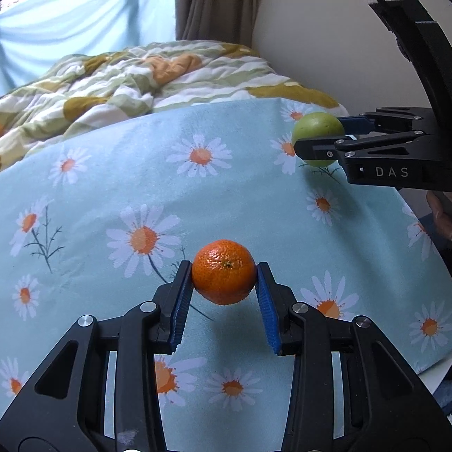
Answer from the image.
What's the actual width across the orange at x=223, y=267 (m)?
0.034
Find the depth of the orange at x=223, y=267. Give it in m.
0.103
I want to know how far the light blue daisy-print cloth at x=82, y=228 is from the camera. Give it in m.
0.154
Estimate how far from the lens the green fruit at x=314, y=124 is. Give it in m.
0.167
